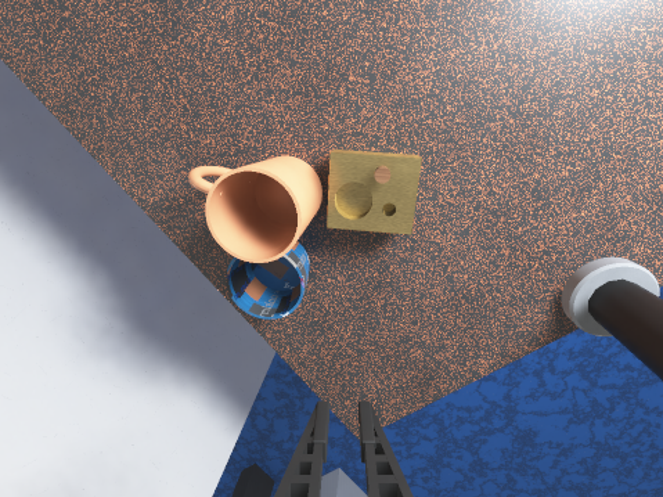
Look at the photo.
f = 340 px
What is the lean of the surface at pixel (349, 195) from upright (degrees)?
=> 90
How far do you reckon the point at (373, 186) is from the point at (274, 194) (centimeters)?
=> 11.5
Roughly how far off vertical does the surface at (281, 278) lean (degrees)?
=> 90
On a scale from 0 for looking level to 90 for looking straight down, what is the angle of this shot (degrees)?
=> 69
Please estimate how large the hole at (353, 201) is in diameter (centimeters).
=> 3.8
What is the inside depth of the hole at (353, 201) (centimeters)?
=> 1.6
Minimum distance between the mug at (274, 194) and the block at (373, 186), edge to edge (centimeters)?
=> 1.1
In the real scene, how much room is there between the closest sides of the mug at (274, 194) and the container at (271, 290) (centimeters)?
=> 0.6
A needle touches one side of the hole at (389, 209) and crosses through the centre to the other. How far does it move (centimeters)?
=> 1.3
